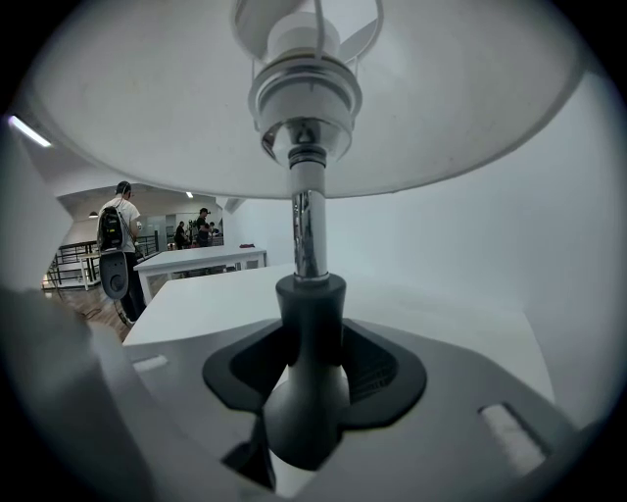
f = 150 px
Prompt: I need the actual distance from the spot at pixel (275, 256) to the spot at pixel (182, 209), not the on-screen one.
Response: 398.3 cm

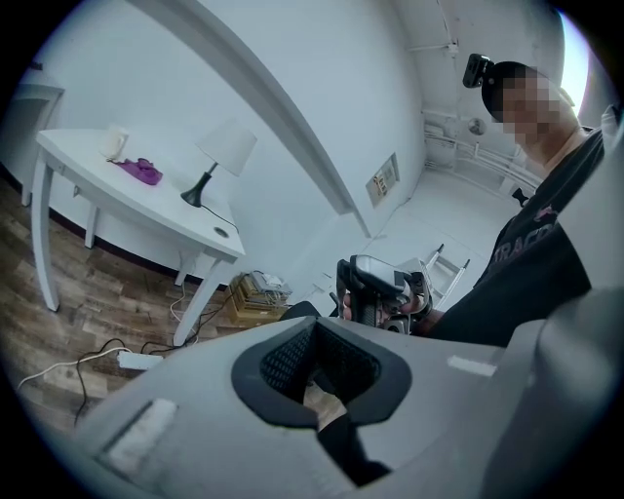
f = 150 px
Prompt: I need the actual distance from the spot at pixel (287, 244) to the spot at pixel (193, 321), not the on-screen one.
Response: 95.4 cm

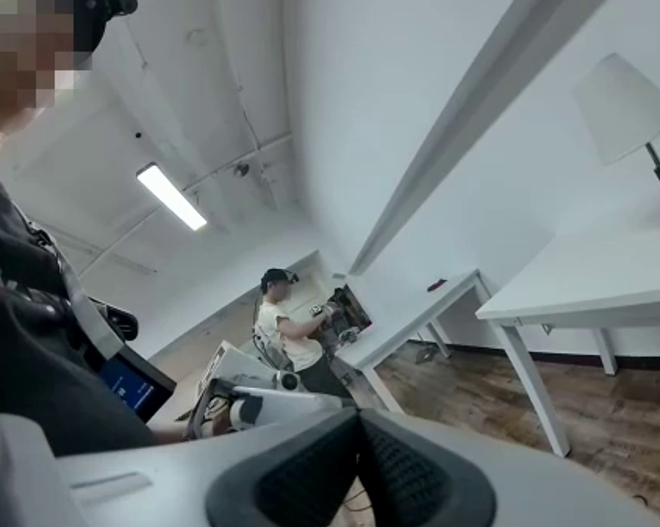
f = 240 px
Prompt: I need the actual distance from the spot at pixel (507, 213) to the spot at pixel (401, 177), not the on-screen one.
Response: 64.9 cm

